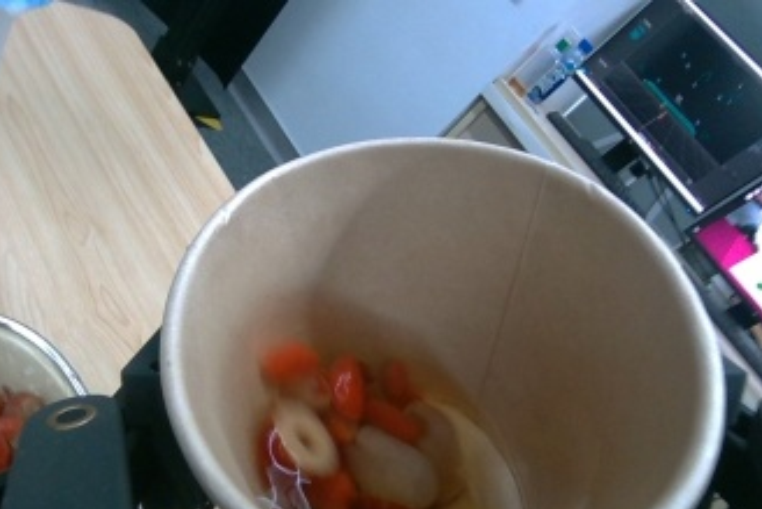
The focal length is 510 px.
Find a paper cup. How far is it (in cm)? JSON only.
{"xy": [435, 252], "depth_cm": 11.5}
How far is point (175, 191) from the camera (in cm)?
48.5
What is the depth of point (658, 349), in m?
0.076
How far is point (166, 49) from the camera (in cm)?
151.7
